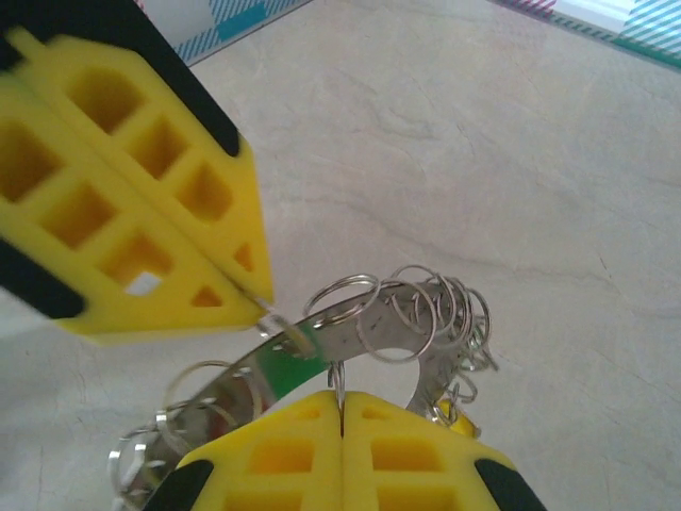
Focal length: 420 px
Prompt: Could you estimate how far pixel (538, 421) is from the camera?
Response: 0.270 m

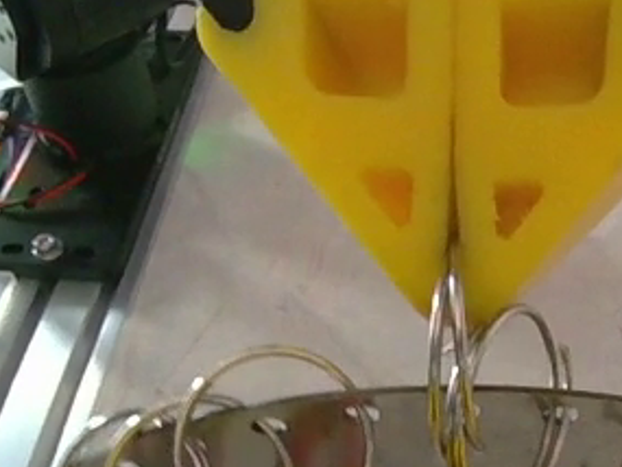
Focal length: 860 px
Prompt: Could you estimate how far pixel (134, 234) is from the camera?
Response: 0.446 m

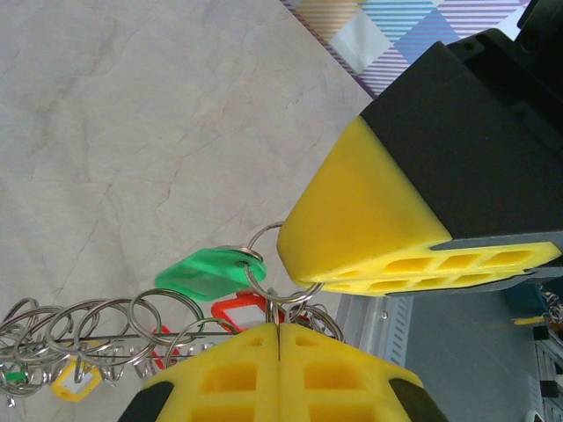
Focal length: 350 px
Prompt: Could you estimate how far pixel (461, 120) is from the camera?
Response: 0.077 m

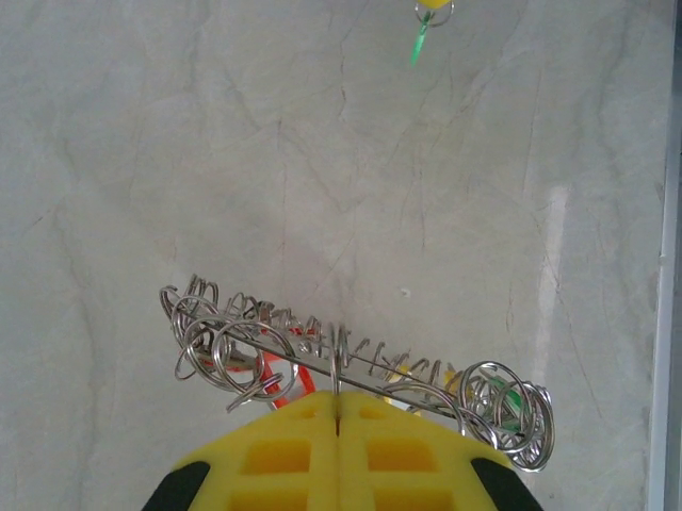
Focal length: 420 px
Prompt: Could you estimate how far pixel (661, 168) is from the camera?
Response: 0.292 m

